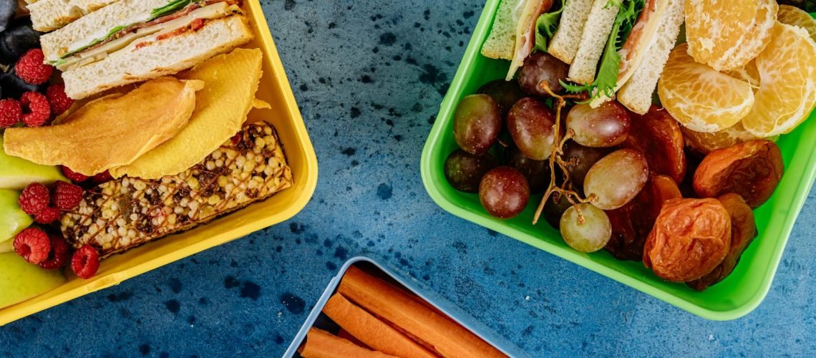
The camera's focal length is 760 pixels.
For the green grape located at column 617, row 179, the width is 2.2 cm.
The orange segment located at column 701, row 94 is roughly 2.7 cm across.
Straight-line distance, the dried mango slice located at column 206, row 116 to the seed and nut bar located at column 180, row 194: 4.6 cm.
